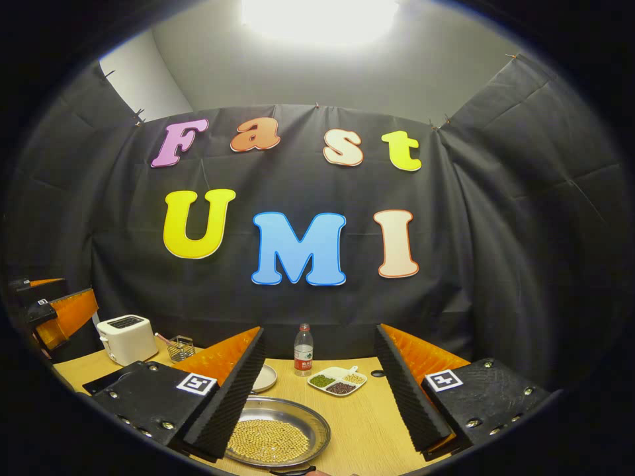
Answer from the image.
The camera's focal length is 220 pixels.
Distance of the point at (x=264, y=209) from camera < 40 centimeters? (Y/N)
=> N
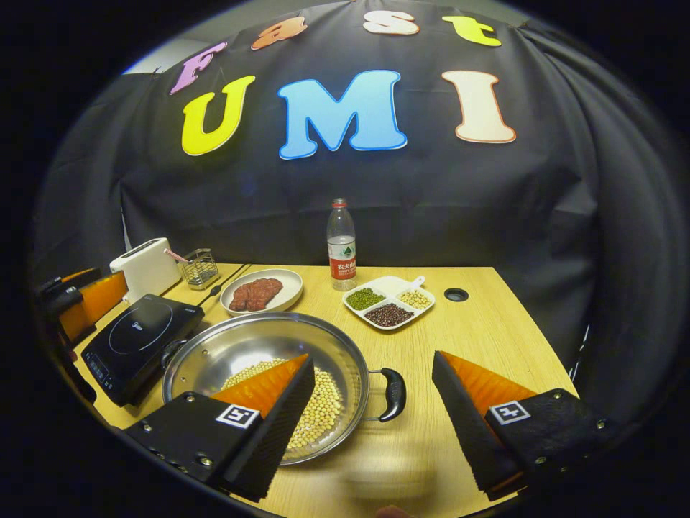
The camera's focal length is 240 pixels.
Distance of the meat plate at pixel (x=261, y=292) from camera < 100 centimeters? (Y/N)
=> Y
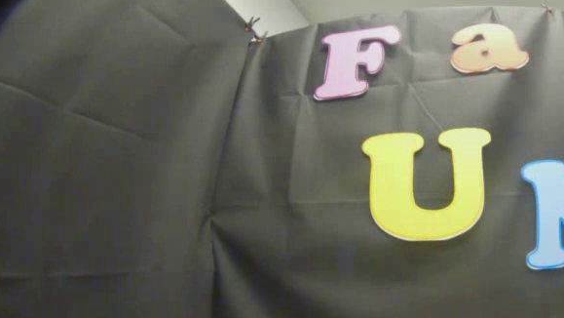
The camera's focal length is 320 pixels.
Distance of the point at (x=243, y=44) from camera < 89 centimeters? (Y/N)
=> N
